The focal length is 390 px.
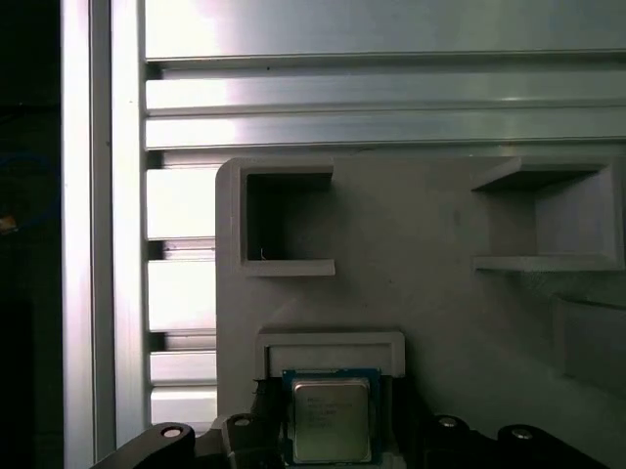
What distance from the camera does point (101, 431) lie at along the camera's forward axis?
0.164 metres

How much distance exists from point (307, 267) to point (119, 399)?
110 millimetres

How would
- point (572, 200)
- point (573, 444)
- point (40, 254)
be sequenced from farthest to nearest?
point (40, 254) > point (573, 444) > point (572, 200)

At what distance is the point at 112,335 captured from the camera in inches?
6.64

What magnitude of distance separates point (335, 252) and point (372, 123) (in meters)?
0.060

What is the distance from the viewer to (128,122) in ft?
0.550

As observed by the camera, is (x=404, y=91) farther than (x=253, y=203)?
Yes

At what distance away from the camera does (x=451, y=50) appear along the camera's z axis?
0.562 feet

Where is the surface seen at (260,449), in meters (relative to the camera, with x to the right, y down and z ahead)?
(-0.013, 0.051, 0.093)

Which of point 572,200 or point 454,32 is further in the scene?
point 454,32

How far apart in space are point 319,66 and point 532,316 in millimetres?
141

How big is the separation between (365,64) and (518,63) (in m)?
0.069

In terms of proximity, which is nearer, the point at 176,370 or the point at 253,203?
the point at 253,203

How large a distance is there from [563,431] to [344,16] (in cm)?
20.1

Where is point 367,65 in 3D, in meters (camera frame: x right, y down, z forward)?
(0.024, -0.077, 0.172)

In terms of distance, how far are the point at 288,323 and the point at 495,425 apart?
96 mm

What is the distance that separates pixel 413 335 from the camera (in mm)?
159

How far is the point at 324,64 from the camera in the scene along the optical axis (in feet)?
0.563

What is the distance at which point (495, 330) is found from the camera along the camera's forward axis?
0.524 ft

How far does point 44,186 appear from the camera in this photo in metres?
1.015

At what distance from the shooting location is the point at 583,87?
0.172 metres

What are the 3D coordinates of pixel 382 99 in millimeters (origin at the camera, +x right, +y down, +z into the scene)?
(31, -62, 171)

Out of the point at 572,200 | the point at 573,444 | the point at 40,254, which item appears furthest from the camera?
the point at 40,254
